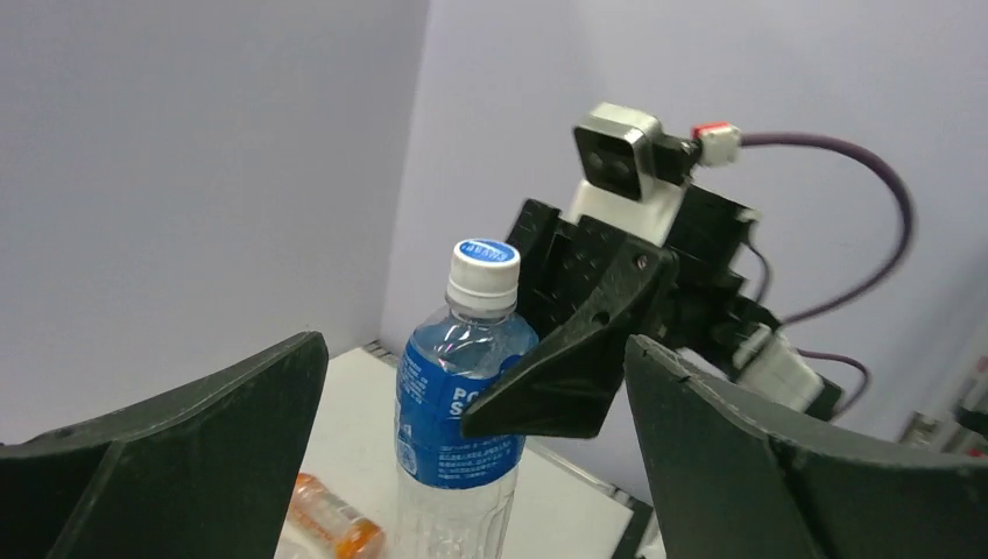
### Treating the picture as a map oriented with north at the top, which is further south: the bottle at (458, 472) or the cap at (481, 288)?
the bottle

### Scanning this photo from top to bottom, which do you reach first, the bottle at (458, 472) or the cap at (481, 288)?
the cap

